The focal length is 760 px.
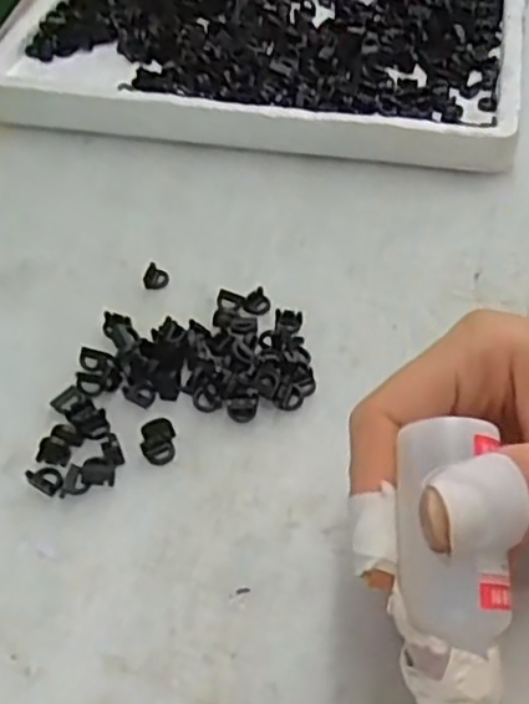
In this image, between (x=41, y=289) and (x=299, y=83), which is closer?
(x=41, y=289)

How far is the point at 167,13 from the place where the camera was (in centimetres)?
40.9

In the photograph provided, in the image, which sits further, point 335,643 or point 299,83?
point 299,83

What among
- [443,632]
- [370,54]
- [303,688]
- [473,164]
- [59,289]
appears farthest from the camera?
[370,54]

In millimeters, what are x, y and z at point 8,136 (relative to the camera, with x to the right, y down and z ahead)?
(-120, -100, 377)

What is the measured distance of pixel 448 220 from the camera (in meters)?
0.32

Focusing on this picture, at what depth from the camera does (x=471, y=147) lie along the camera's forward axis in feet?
1.09

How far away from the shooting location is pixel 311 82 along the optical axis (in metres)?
0.37

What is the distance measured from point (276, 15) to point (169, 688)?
0.35 m

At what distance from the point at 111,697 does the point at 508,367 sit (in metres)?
0.13

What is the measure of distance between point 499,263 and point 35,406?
0.19 meters

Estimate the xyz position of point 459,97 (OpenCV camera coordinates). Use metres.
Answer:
(0.093, -0.119, 0.365)

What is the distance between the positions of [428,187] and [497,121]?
0.04 m

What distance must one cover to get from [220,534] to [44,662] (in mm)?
60

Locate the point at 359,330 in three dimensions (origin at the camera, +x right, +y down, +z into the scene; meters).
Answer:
(0.036, -0.008, 0.283)

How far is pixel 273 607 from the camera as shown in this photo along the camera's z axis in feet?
0.69

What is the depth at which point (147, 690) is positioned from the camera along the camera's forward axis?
19.4 centimetres

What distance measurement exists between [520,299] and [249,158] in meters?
0.14

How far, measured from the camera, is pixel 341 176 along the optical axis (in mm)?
352

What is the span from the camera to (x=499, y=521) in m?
0.15

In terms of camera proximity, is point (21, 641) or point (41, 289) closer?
point (21, 641)

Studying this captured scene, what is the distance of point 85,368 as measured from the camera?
0.886 ft

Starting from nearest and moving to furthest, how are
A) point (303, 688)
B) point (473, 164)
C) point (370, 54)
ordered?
point (303, 688) → point (473, 164) → point (370, 54)
